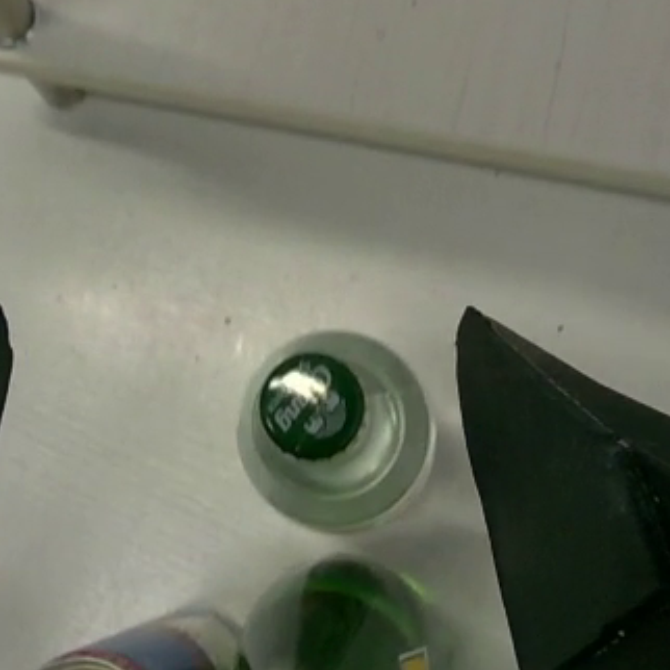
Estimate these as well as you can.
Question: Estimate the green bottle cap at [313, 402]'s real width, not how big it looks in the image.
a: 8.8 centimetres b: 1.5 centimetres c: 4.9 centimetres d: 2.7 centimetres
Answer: d: 2.7 centimetres

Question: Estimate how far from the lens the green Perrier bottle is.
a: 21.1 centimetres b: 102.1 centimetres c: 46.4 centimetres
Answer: a: 21.1 centimetres

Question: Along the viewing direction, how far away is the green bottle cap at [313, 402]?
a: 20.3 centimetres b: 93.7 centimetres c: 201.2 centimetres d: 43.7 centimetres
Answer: a: 20.3 centimetres

